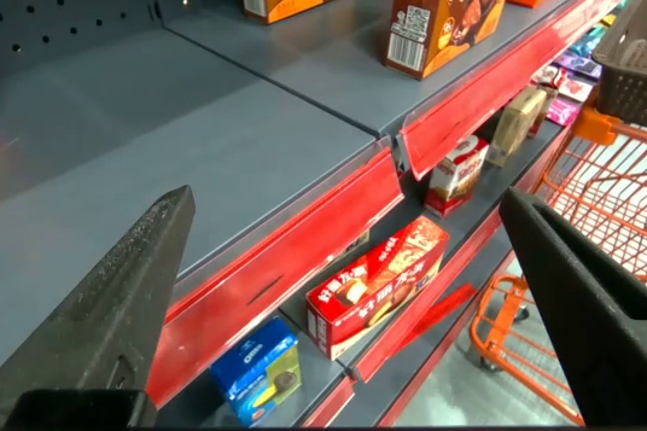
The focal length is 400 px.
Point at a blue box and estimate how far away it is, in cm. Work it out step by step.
Position in the image: (256, 372)
Opposite edges: (226, 398), (296, 348)
Span in the image = sqrt((296 - 226)**2 + (398 - 348)**2) = 86 px
Real span ~ 9.6 cm
Depth = focal length * real span / span in the image = 400 * 9.6 / 86 = 44.7 cm
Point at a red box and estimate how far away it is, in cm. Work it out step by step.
Position in the image: (360, 296)
Opposite edges: (310, 334), (443, 230)
Span in the image = sqrt((443 - 310)**2 + (334 - 230)**2) = 169 px
Real span ~ 25.6 cm
Depth = focal length * real span / span in the image = 400 * 25.6 / 169 = 60.6 cm
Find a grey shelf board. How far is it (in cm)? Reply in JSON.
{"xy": [314, 53], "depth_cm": 34.6}
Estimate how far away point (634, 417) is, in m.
0.07
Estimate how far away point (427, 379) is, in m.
1.02
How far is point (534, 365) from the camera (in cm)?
102.6
